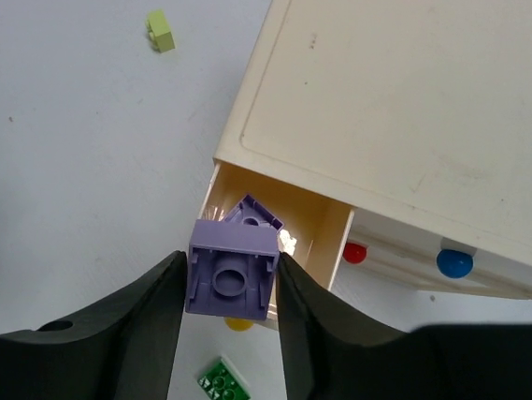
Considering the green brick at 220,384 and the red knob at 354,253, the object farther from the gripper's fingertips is the green brick.
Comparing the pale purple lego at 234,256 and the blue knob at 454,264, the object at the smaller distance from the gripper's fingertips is the pale purple lego.
